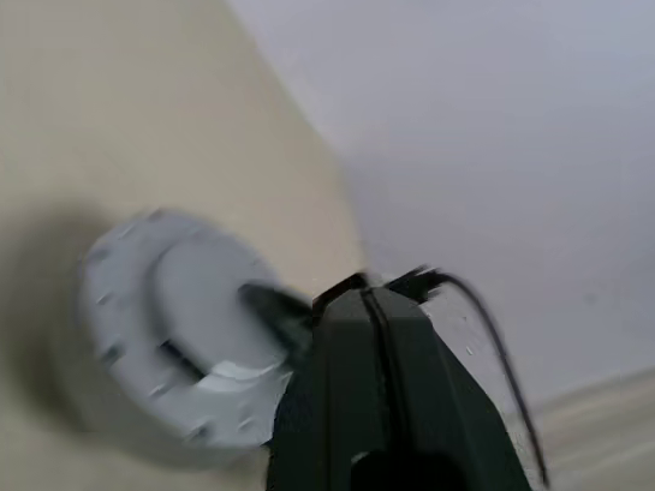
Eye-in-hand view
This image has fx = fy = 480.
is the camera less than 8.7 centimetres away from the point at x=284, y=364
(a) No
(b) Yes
(a) No
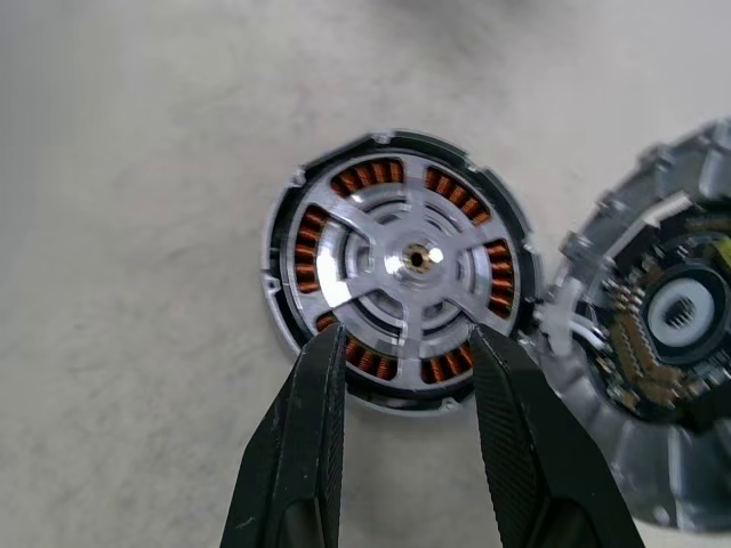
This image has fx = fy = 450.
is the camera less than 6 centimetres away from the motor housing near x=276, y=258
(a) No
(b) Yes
(a) No
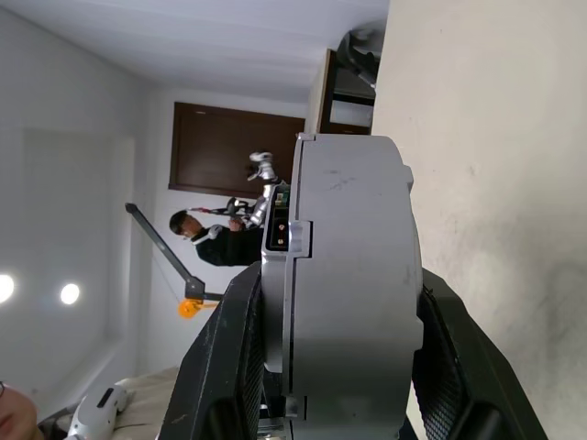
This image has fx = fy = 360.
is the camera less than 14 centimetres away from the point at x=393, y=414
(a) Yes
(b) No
(a) Yes
